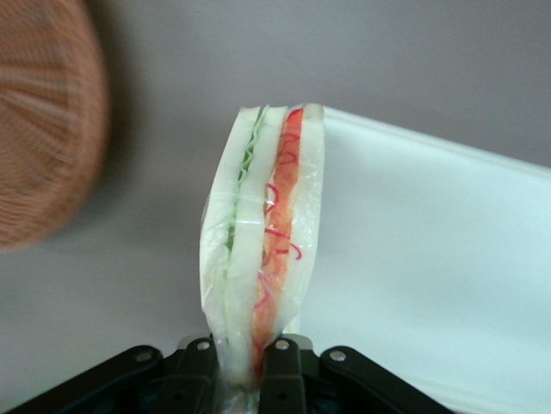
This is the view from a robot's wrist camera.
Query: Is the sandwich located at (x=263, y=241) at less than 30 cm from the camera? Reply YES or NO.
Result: YES.
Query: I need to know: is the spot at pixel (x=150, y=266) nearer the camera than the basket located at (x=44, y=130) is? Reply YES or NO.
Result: NO.
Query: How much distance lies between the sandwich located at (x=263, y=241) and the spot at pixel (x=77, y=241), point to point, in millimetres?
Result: 293
